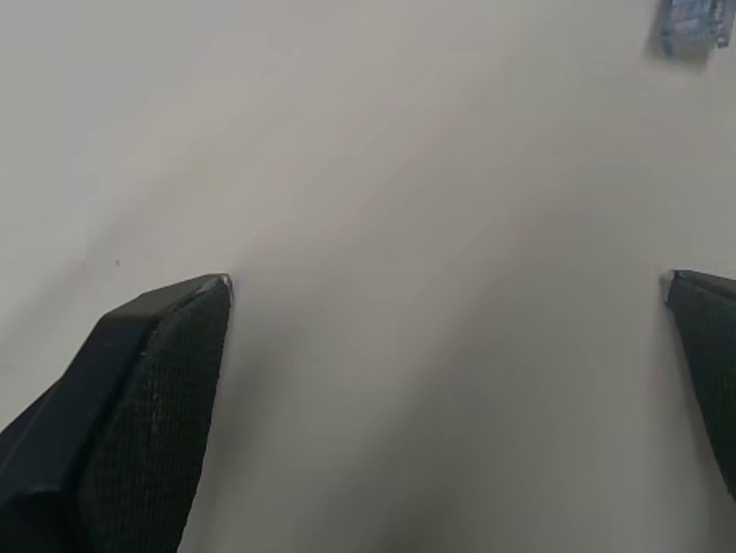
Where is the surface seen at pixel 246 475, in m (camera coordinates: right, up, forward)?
(-0.017, -0.029, 0.095)

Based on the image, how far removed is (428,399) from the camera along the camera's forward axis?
9.6 centimetres

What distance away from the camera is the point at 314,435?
0.096m

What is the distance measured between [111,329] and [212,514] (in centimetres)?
3.4

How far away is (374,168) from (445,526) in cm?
5.8

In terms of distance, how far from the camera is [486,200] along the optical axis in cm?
10.7

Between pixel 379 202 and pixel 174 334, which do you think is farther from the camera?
pixel 379 202

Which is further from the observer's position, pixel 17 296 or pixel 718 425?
pixel 17 296

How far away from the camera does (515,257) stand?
10.3 centimetres

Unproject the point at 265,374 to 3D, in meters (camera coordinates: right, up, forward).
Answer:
(-0.016, -0.015, 0.100)

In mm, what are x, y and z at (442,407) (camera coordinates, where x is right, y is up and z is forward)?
(11, -19, 96)

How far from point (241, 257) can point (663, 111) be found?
0.079 metres

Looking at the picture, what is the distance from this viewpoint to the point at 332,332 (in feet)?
0.334

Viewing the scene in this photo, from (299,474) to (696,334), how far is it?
59mm

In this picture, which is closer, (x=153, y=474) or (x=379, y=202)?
(x=153, y=474)

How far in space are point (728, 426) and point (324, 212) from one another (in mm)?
68

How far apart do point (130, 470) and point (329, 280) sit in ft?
0.148

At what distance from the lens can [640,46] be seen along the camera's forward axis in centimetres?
11.6

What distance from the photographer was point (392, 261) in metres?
0.105

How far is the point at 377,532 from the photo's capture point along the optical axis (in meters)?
0.090

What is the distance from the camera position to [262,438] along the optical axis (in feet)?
0.317
